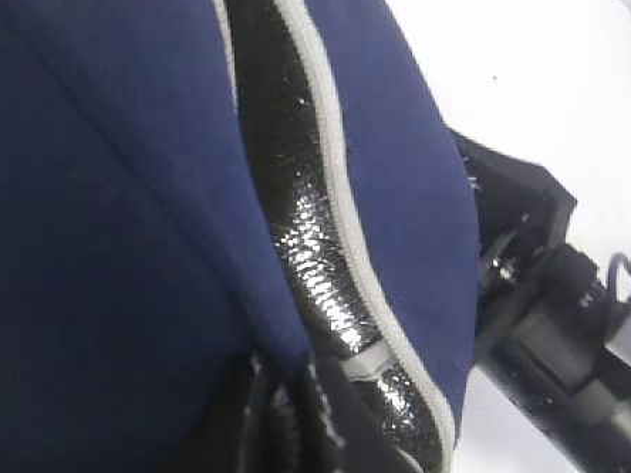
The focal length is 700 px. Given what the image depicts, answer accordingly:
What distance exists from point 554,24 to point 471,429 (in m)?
0.414

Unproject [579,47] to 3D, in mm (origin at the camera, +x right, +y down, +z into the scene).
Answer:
(258, -186, 708)

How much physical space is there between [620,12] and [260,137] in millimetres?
802

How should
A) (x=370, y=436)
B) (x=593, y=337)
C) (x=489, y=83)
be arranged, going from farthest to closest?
(x=489, y=83)
(x=593, y=337)
(x=370, y=436)

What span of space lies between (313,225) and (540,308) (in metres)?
0.210

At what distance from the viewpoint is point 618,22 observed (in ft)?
2.613

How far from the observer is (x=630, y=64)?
2.589 feet

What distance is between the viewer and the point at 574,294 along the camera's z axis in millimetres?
308

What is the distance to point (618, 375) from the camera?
1.010ft

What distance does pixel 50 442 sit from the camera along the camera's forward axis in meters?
0.108

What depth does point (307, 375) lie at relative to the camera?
107 millimetres

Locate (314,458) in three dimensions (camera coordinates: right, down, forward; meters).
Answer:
(0.000, 0.028, 0.090)

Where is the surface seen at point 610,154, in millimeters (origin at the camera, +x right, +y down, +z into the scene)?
(284, -80, 700)

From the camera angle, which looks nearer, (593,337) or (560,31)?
(593,337)

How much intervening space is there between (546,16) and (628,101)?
0.155m

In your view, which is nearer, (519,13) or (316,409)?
(316,409)

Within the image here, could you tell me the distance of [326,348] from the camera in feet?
0.424

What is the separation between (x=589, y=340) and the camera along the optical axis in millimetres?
306

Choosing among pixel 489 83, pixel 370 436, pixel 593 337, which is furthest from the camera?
pixel 489 83

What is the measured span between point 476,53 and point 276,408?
519 millimetres

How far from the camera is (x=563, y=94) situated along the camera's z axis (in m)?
0.662
